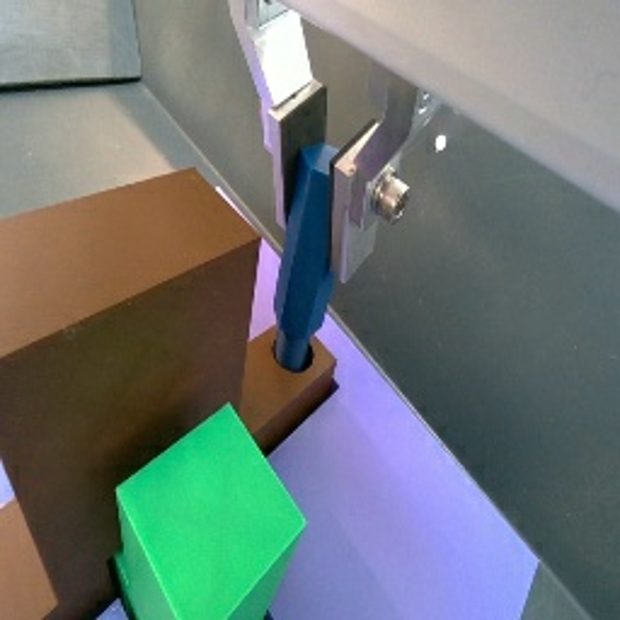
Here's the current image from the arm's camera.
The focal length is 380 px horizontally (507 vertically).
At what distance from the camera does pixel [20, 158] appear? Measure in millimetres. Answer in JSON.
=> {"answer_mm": 296}
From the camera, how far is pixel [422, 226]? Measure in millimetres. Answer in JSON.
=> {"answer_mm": 248}
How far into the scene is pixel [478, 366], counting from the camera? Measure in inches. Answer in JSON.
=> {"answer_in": 9.2}
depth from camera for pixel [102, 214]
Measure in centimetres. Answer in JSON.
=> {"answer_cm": 8.4}
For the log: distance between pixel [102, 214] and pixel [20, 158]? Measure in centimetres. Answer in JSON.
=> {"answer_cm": 28.6}
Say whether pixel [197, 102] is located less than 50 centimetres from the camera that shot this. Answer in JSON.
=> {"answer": true}
